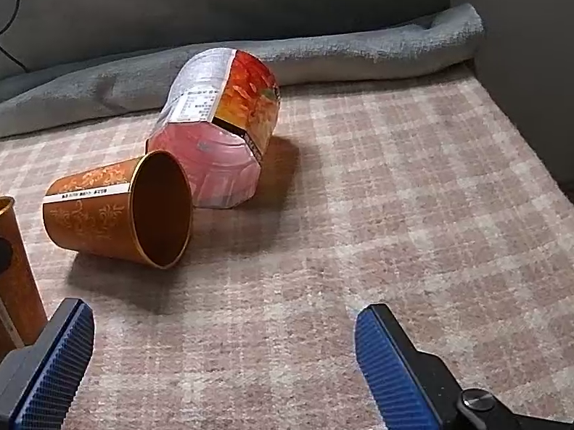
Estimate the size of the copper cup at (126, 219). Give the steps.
Physical size ~ 9.8 cm
Endpoints: (53, 241), (191, 201)
Size in pixels = sqrt((191 - 53)**2 + (241 - 201)**2) = 144 px
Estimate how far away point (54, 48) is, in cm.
46.3
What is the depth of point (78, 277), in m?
0.295
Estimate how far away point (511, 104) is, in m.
0.471
